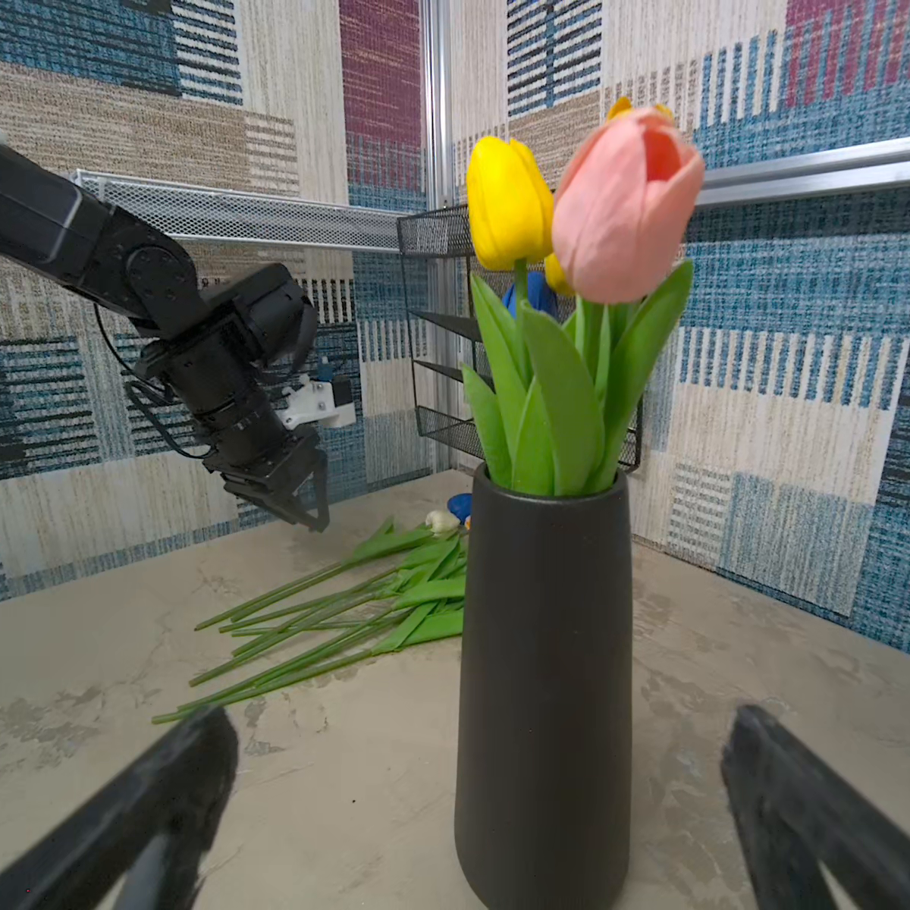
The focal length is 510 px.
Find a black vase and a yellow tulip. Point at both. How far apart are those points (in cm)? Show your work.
Black vase: at (544, 734), depth ≈ 22.7 cm
Yellow tulip: at (509, 200), depth ≈ 18.9 cm
Gap across the image ≈ 20.5 cm
Depth gap = 22.7 - 18.9 = 3.8 cm
Straight-line distance = √(gap across the image² + depth gap²) = √(20.5² + 3.8²) = 20.8 cm
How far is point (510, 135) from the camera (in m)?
0.723
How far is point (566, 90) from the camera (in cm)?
64.2
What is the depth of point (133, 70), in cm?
57.9
